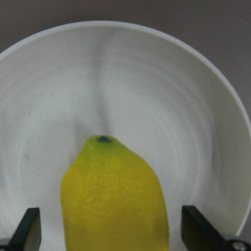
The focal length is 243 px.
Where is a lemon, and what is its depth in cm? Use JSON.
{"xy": [113, 203], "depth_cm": 11.7}
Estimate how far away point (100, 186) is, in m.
0.120
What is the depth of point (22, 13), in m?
0.154
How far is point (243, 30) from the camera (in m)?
0.159
